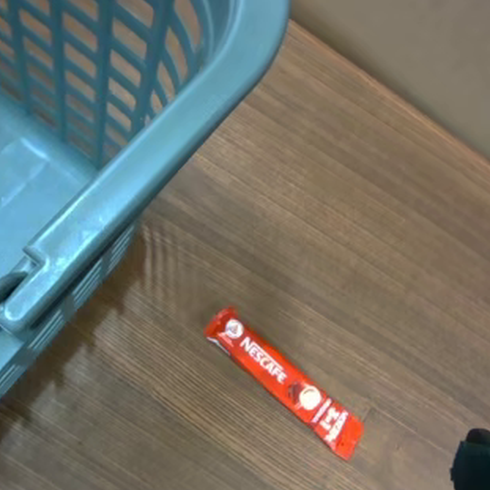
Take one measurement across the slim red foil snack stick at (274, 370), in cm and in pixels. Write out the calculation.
True span ≈ 15.6 cm
Opposite edges: (214, 317), (355, 443)
Span in the image = √((355 − 214)² + (443 − 317)²) = 189 px
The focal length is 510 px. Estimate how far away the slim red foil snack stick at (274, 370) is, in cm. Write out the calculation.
Distance from the camera = focal length × true span ÷ span in the image = 510 × 15.6 ÷ 189 = 42.1 cm
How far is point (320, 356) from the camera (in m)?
0.440
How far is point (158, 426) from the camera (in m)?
0.406
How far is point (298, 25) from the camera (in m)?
0.528
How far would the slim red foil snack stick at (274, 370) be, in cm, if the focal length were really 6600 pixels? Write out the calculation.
Distance from the camera = focal length × true span ÷ span in the image = 6600 × 15.6 ÷ 189 = 544.8 cm
